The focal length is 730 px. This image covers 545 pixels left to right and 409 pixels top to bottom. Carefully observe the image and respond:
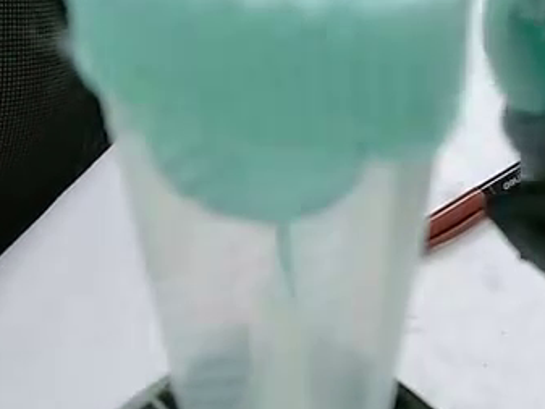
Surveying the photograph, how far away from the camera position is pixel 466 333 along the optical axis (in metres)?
0.305

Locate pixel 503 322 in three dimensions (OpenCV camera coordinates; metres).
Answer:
(0.096, 0.049, 0.300)

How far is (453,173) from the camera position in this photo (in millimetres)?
360

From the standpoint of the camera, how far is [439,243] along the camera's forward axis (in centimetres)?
33.7

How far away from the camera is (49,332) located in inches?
17.17

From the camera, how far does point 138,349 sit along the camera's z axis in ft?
1.281

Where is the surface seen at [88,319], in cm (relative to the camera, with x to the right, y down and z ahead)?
(-10.7, 6.7, 42.6)

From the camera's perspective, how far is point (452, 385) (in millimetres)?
294

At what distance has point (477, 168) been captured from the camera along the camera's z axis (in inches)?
13.95

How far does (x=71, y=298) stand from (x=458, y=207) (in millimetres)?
239

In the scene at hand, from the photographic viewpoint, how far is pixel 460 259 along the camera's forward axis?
0.328 meters

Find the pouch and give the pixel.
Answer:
(269, 76)
